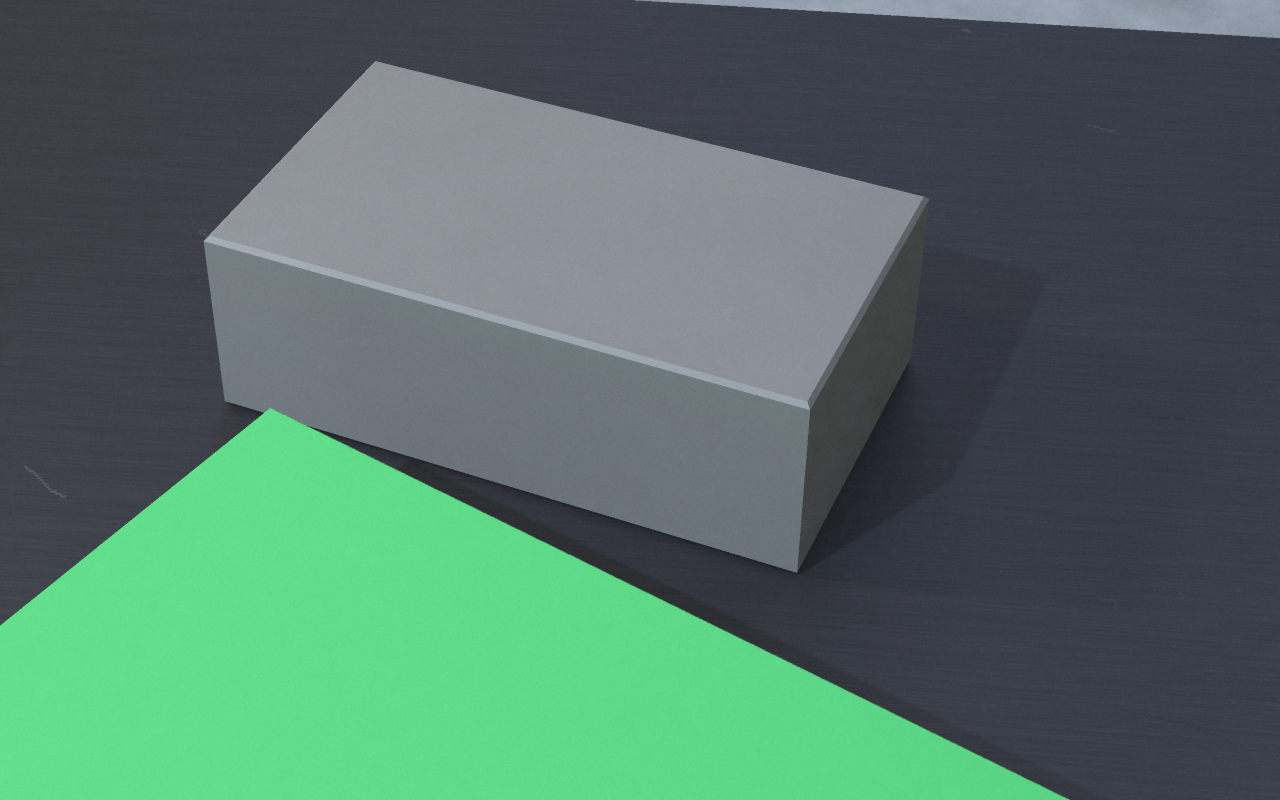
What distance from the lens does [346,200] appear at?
1.277 ft

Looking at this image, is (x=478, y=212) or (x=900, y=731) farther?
(x=478, y=212)

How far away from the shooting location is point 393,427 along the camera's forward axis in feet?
1.281

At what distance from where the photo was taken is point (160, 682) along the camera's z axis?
1.041ft

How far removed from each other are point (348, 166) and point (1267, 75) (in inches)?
8.07

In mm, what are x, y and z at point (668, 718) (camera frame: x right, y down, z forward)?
(4, 43, 314)

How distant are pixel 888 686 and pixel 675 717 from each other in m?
0.054

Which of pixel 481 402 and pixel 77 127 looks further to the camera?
pixel 77 127

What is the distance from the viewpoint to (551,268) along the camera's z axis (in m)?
0.376

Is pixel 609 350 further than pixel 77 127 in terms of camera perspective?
No

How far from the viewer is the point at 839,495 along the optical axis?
0.389m

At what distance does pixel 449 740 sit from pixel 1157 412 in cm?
15.6

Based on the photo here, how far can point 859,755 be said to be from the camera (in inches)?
12.17

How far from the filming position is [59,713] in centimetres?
31.3

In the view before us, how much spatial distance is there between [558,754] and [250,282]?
0.370ft

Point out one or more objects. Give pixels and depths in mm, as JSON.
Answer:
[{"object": "box", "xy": [573, 307], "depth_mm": 368}]

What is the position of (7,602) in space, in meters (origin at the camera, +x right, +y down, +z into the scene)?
(-0.099, 0.032, 0.367)

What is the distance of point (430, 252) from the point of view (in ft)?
1.242
